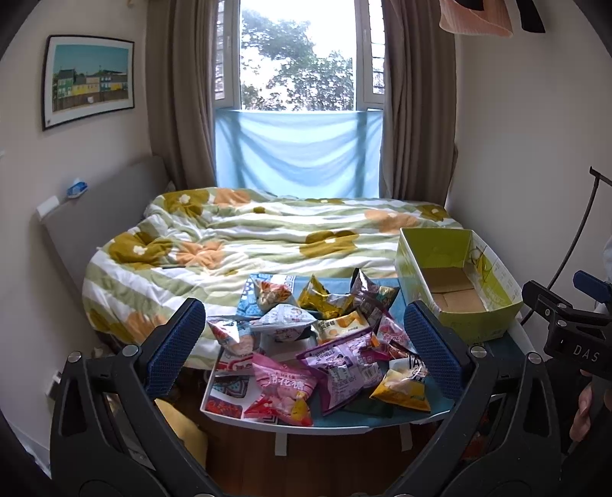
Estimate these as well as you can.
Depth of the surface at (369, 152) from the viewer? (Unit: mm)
About 1512 mm.

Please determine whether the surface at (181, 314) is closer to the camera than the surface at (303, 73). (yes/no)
Yes

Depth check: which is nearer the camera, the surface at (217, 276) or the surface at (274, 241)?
The nearer one is the surface at (217, 276).

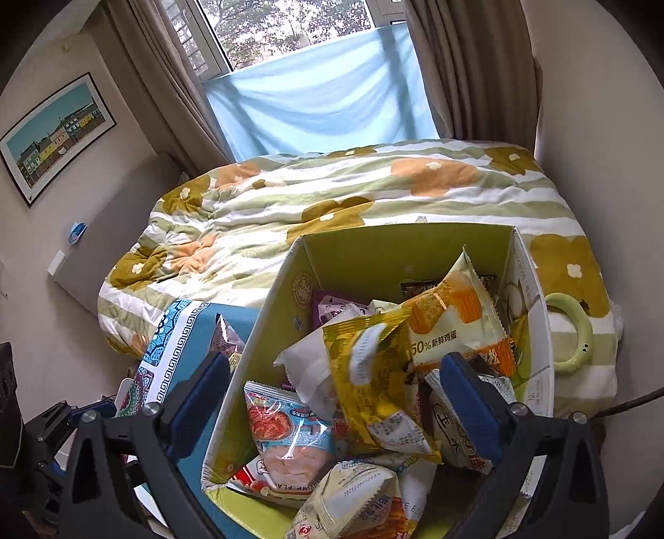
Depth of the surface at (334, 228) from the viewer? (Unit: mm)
About 713 mm.

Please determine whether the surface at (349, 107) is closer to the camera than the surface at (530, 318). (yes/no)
No

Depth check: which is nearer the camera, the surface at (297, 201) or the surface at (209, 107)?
The nearer one is the surface at (297, 201).

